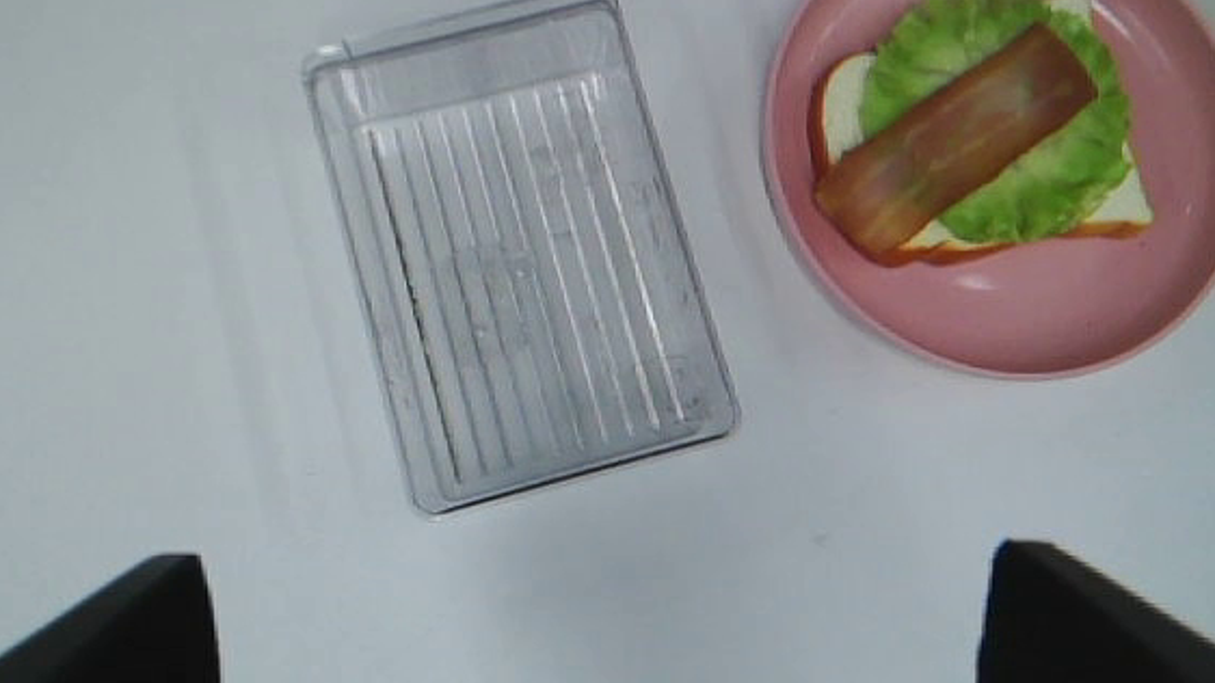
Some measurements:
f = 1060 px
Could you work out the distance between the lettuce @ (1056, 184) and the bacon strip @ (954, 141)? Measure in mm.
They're about 48 millimetres apart.
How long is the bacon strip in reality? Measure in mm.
I'd say 123 millimetres.
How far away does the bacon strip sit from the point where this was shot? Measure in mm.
The depth is 453 millimetres.
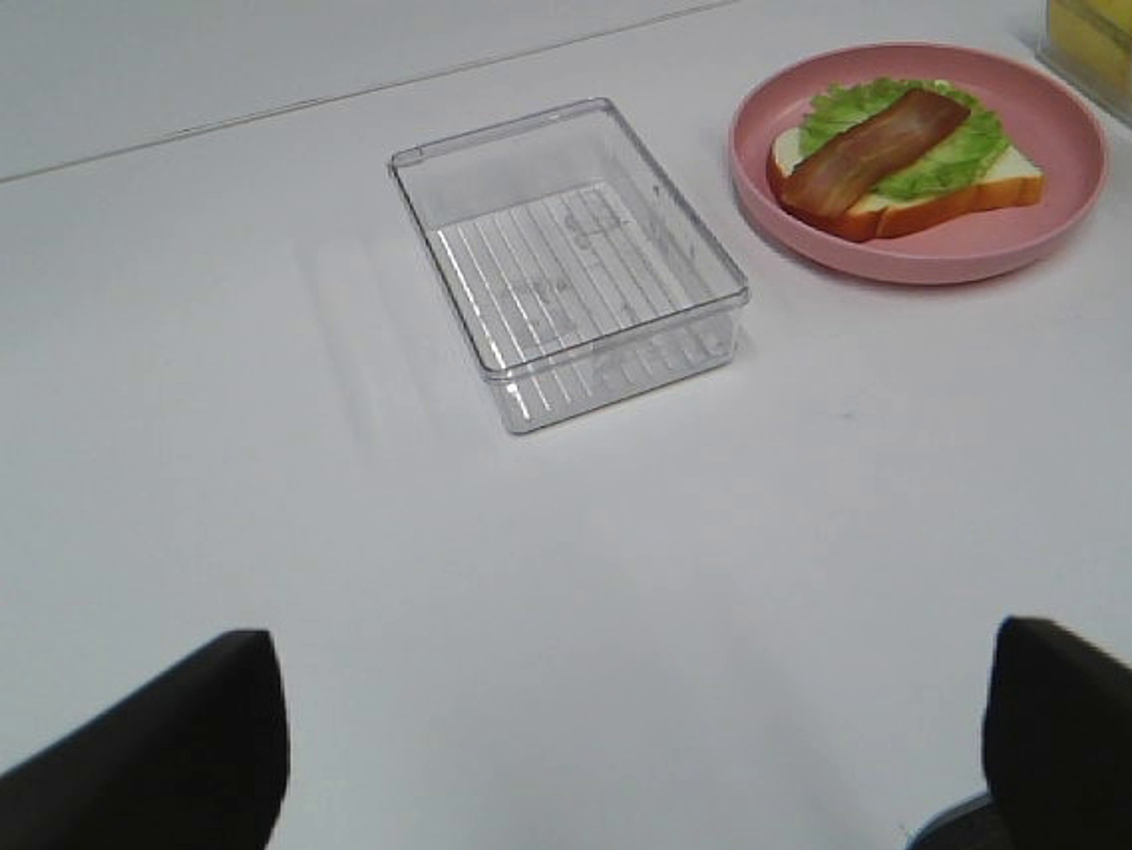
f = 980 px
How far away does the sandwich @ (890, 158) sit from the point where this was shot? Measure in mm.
The depth is 549 millimetres.
